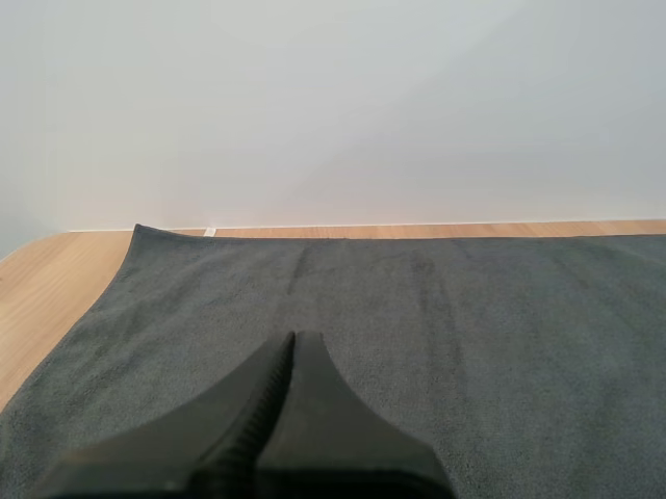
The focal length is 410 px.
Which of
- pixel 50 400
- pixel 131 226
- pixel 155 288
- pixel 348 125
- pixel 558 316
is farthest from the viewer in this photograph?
pixel 131 226

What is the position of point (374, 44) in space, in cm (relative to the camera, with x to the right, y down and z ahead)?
(3.3, -19.6, 38.8)

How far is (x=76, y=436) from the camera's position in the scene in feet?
0.814

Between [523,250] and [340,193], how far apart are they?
0.697 ft

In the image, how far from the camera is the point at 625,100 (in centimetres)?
42.0

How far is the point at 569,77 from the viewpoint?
407 mm

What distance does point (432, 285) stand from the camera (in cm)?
38.5

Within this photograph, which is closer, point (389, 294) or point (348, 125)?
point (389, 294)

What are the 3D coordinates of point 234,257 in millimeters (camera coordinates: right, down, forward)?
(-112, 11, 430)

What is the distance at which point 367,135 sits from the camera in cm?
43.7

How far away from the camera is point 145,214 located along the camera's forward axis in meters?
0.486

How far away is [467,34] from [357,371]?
32.7 cm

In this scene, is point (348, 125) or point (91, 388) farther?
point (348, 125)

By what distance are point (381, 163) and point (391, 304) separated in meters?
0.172

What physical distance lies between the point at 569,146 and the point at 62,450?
1.721 feet

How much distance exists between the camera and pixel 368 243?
45.4 centimetres

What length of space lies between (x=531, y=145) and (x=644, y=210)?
182mm

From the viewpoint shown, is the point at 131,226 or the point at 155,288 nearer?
the point at 155,288

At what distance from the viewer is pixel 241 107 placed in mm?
419

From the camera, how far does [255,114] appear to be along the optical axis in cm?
42.3

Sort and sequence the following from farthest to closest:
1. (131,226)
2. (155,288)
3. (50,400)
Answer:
(131,226)
(155,288)
(50,400)

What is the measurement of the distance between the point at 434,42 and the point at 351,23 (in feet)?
0.270

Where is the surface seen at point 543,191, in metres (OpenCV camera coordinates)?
(0.241, -0.066, 0.476)
